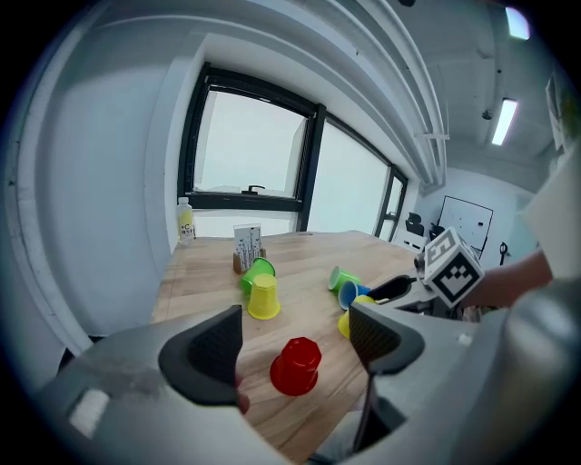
depth at pixel (367, 262) (inches): 23.0
distance to pixel (345, 142) minus distance to pixel (194, 300) (inches): 37.3
depth to pixel (320, 146) (inches): 39.3
pixel (272, 294) depth from viewpoint (inches): 10.2
camera depth of pixel (339, 222) (inches): 60.2
camera depth of pixel (369, 192) (inches): 66.3
distance from pixel (339, 222) to pixel (272, 294) (inches): 55.9
